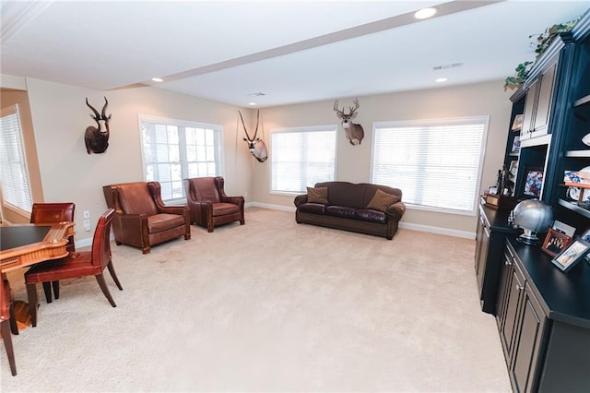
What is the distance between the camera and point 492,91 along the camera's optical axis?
167 inches

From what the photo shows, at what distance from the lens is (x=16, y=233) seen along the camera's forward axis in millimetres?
2361

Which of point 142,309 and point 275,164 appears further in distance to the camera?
point 275,164

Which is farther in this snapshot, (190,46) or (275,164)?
(275,164)

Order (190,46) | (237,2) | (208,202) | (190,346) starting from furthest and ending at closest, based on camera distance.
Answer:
(208,202) > (190,46) > (190,346) > (237,2)

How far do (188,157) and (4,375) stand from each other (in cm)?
447

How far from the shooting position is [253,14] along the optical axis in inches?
70.0

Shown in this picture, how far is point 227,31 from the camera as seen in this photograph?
206 centimetres

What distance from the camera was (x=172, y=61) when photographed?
9.09 ft

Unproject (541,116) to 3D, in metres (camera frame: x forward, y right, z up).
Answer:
(2.31, 2.24, 0.72)

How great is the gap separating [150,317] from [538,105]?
4157mm

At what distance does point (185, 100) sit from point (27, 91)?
95.3 inches

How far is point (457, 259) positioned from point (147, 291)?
13.4 ft

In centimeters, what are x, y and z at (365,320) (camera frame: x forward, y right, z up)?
(234, 65, -114)

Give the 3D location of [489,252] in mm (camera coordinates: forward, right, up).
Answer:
(2416, 1851, -529)

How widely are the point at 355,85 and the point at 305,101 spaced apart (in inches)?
66.8

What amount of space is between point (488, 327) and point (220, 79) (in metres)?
4.71

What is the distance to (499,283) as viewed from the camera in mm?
2371

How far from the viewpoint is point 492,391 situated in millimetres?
1637

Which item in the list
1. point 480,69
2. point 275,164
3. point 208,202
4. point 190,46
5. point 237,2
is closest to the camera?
point 237,2

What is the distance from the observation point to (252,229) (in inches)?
202

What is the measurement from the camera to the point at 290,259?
3.67m

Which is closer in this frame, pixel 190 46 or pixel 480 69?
pixel 190 46
